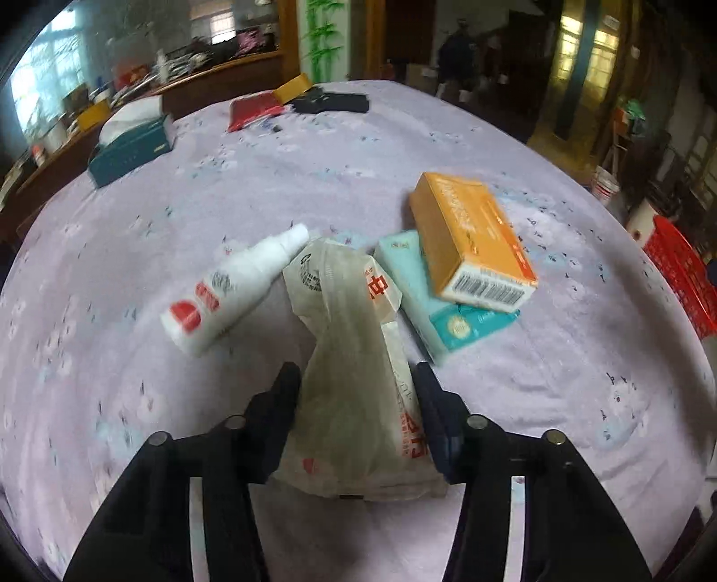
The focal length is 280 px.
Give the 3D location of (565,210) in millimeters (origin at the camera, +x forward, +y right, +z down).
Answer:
(208, 210, -88)

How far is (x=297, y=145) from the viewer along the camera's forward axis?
0.863ft

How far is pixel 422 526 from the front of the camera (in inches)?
3.32

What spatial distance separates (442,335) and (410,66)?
145.45 inches

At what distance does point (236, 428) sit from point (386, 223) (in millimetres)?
158

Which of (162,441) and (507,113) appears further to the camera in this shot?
(507,113)

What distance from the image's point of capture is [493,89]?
206.7cm

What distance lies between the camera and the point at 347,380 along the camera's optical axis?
0.301 ft

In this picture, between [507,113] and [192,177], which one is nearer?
[192,177]

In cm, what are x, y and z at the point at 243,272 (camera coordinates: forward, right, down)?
(12.9, -5.7, -1.2)

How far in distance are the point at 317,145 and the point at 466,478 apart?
0.30m

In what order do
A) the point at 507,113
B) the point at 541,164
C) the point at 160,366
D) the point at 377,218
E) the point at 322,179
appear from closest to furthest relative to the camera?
the point at 160,366 < the point at 377,218 < the point at 322,179 < the point at 541,164 < the point at 507,113

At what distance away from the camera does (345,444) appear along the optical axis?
86mm

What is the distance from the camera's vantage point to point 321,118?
0.31m

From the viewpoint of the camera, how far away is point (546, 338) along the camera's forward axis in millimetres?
134

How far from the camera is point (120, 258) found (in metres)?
0.17

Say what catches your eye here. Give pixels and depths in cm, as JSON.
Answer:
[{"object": "plastic bag", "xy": [354, 367], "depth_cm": 9.2}, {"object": "white bottle", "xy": [233, 291], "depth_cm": 12.4}]

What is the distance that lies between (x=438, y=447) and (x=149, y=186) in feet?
1.19
